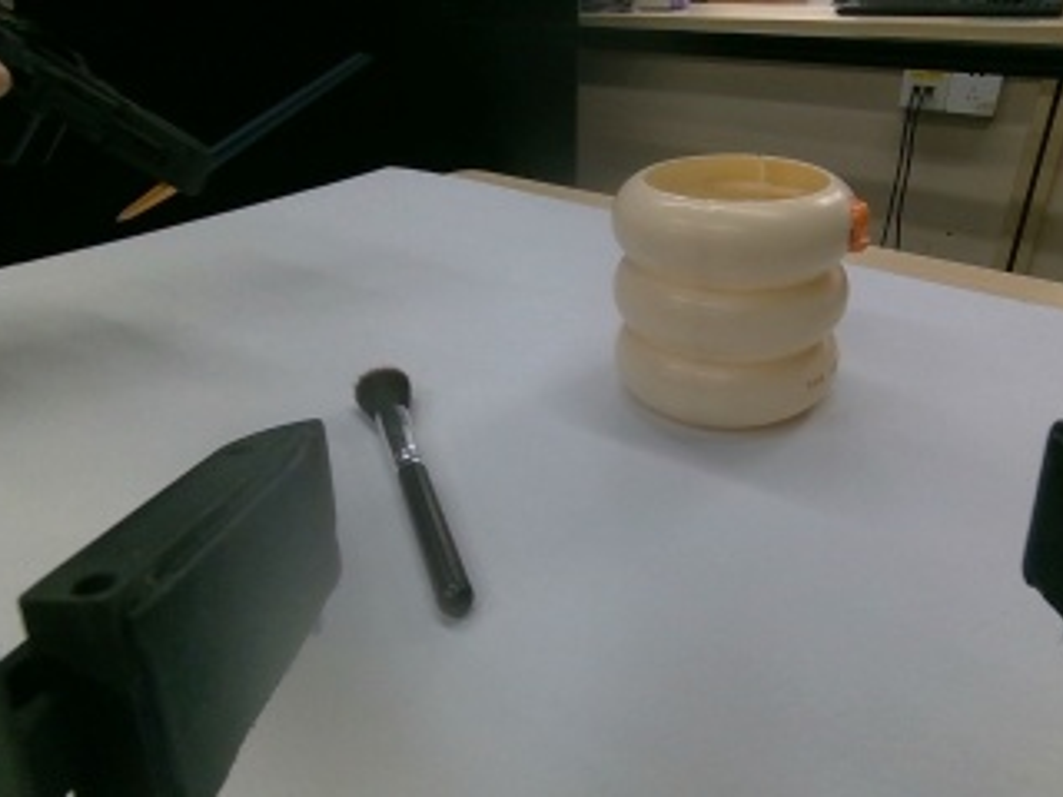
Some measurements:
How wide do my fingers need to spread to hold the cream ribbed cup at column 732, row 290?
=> about 9.5cm
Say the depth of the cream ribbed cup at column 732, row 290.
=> about 27.8cm
